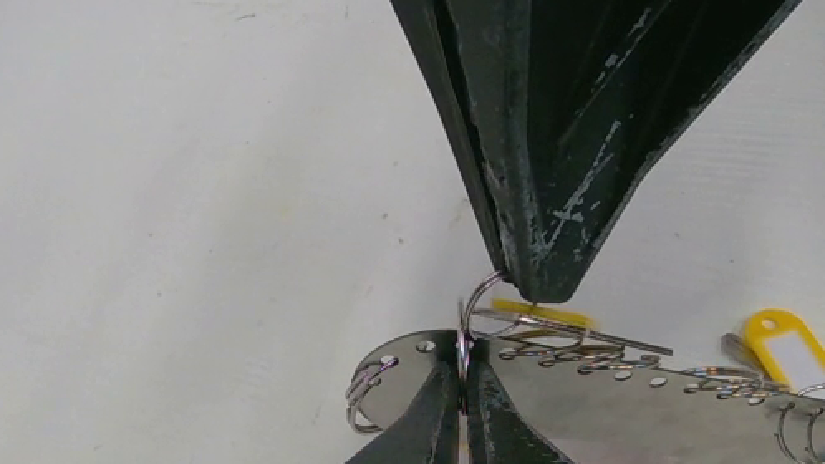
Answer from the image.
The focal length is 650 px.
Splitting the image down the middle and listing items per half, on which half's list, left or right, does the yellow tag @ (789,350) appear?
right
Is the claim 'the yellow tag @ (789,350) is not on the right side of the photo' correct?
no
